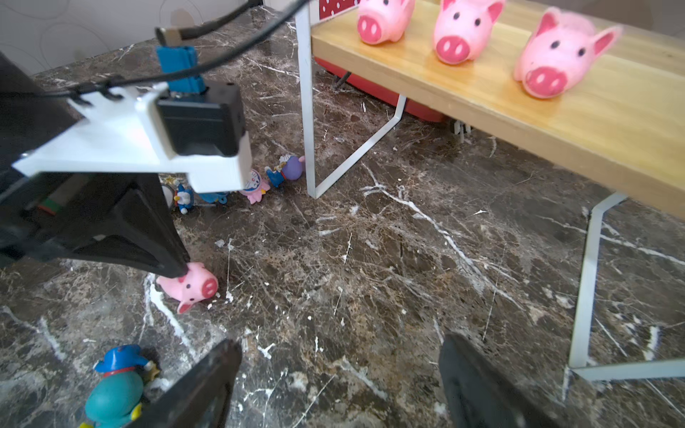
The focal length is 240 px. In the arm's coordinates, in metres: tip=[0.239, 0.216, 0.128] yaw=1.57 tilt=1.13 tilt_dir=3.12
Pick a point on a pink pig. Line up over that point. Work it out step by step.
Pink pig: at (564, 46)
Going straight down, the gripper lands at: (333, 380)
Error right in the picture ≈ 0.098 m
Error up in the picture ≈ 0.106 m
Picture right, in the arm's axes = (cos(yaw), sin(yaw)) = (cos(1.57), sin(1.57)) = (0.001, 1.000)
Picture up, in the arm's axes = (-sin(yaw), cos(yaw)) = (-1.000, 0.001)
Move = error right × picture right + error up × picture up = 0.098 × (0.001, 1.000) + 0.106 × (-1.000, 0.001) = (-0.106, 0.098) m
Target = tip + move = (0.239, 0.216) + (-0.106, 0.098) = (0.133, 0.314) m
Length of the move = √((-0.106)² + 0.098²) = 0.144 m
Already lined up (within 0.02 m)? 0.144 ≥ 0.02, so no
